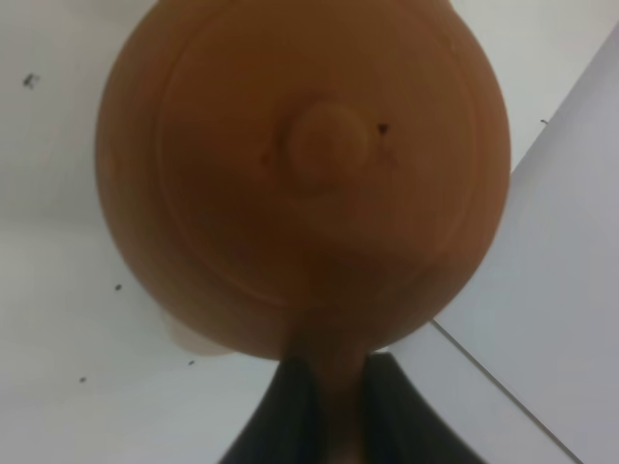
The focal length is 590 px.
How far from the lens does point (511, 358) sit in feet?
1.473

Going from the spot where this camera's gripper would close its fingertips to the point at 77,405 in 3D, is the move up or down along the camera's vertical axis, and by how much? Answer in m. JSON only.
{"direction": "down", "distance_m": 0.051}

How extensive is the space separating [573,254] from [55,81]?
0.365 meters

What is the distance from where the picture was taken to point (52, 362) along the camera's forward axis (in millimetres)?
251

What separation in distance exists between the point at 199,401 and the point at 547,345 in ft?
0.827

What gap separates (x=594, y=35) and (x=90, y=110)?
325 millimetres

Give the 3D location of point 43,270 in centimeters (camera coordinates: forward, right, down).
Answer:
(21.8, -9.9, 1.4)

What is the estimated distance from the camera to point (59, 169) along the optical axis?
19.8 cm

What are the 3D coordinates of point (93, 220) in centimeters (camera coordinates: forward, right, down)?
(21.8, -8.0, -0.4)

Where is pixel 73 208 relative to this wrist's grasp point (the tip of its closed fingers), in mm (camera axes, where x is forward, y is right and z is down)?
(90, -86, -39)

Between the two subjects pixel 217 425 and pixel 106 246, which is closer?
pixel 106 246

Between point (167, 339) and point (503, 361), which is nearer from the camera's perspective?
point (167, 339)

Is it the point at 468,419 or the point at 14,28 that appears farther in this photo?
the point at 468,419

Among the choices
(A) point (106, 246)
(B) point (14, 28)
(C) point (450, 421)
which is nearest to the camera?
(B) point (14, 28)

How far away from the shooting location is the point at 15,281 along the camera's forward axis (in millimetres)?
214

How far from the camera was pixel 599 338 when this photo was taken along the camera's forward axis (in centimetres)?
40.5

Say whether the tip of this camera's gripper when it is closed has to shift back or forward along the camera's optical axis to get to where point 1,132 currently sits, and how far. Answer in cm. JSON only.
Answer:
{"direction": "forward", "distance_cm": 5.9}

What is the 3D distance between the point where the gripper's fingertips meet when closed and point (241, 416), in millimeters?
285

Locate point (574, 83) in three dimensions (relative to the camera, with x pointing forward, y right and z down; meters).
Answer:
(0.402, 0.178, -0.101)

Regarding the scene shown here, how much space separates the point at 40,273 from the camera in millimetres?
218

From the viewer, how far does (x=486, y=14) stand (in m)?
0.295

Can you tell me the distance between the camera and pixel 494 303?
46.2 cm

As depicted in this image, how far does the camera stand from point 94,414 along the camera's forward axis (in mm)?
290

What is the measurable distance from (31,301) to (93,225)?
0.038 metres

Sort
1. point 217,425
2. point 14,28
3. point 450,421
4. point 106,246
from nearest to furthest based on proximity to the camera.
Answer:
point 14,28, point 106,246, point 217,425, point 450,421

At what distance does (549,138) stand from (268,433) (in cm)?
40.1

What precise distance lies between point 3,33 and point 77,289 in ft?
0.340
